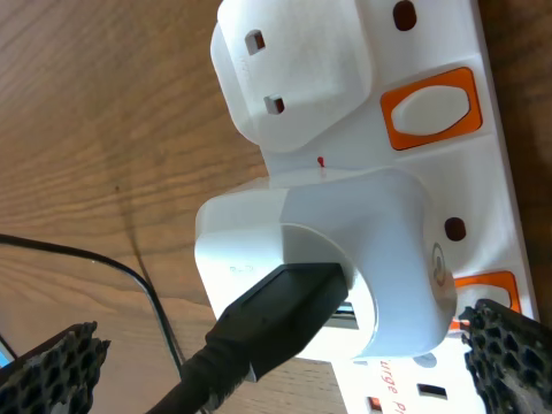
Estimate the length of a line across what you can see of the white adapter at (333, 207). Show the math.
Actual span ≈ 8.2 cm
Edges: (202, 207), (515, 207)
Span in the image = 515 - 202 = 313 px
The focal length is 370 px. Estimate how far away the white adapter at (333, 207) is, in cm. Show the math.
Distance = focal length × actual span / span in the image = 370 × 8.2 / 313 = 9.7 cm
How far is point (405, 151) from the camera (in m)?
0.096
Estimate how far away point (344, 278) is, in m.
0.077
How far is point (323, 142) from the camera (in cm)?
10.7
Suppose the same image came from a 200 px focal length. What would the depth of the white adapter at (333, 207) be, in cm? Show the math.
Distance = focal length × actual span / span in the image = 200 × 8.2 / 313 = 5.2 cm
